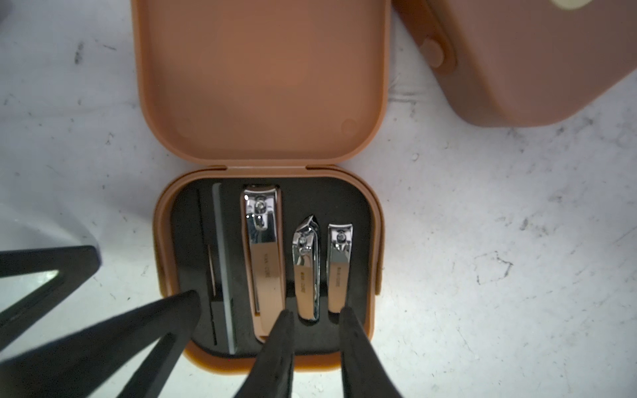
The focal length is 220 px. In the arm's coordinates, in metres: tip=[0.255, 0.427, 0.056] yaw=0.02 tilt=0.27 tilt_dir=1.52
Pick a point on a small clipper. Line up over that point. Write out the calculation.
Small clipper: at (306, 234)
Going straight down, the gripper lands at: (315, 286)
Offset right in the image ~ -0.004 m
Offset up in the image ~ 0.028 m
Image right, in the arm's axes = (cos(yaw), sin(yaw)) = (cos(0.02), sin(0.02)) = (1.000, 0.020)
Image up, in the arm's axes = (-sin(yaw), cos(yaw)) = (-0.020, 1.000)
Move = offset right * image right + offset up * image up = -0.004 * (1.000, 0.020) + 0.028 * (-0.020, 1.000) = (-0.005, 0.028) m
Target = tip + move = (0.255, 0.427) + (-0.005, 0.028) = (0.250, 0.455) m
Distance to move = sqrt((-0.005)**2 + 0.028**2) = 0.028 m
Lined up already (within 0.02 m)? 0.028 >= 0.02, so no
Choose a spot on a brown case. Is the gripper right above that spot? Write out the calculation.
Brown case: at (523, 60)
Going straight down, the gripper lands at: (315, 286)
Offset right in the image ~ 0.078 m
Offset up in the image ~ 0.099 m
Image right, in the arm's axes = (cos(yaw), sin(yaw)) = (cos(0.02), sin(0.02)) = (1.000, 0.020)
Image up, in the arm's axes = (-sin(yaw), cos(yaw)) = (-0.020, 1.000)
Move = offset right * image right + offset up * image up = 0.078 * (1.000, 0.020) + 0.099 * (-0.020, 1.000) = (0.076, 0.101) m
Target = tip + move = (0.255, 0.427) + (0.076, 0.101) = (0.331, 0.528) m
Distance to move = sqrt(0.076**2 + 0.101**2) = 0.126 m
Lined up (within 0.02 m)? 0.126 >= 0.02, so no
